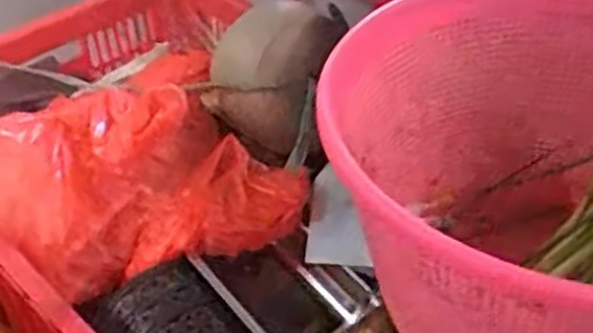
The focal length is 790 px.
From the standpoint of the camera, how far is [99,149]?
71.9 centimetres

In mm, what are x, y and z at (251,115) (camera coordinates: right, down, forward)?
(-44, -50, 782)

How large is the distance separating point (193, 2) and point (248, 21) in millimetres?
214

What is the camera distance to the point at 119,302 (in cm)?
68.0

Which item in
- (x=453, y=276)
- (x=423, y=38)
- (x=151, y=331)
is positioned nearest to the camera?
(x=453, y=276)

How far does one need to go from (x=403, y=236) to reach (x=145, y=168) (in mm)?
502

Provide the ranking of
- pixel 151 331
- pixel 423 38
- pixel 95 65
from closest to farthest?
pixel 423 38 → pixel 151 331 → pixel 95 65

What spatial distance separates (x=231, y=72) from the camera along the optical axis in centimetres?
80.3

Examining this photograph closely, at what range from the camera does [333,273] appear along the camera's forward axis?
0.70m

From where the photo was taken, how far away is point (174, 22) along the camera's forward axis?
1050 millimetres

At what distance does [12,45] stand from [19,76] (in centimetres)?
6.7

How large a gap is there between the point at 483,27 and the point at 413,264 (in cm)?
19.2

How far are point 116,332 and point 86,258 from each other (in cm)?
7.9

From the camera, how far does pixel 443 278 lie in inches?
12.07

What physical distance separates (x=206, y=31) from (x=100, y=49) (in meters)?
0.14

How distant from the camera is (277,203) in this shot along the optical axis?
718 millimetres

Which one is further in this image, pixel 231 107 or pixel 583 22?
pixel 231 107

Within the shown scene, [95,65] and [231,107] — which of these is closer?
[231,107]

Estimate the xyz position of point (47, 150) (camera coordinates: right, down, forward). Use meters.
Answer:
(-0.231, -0.015, 0.733)

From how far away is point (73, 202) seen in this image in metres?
0.72

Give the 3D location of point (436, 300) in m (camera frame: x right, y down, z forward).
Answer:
(0.057, 0.055, 0.325)

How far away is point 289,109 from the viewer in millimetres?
759

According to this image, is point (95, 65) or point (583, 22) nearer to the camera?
point (583, 22)
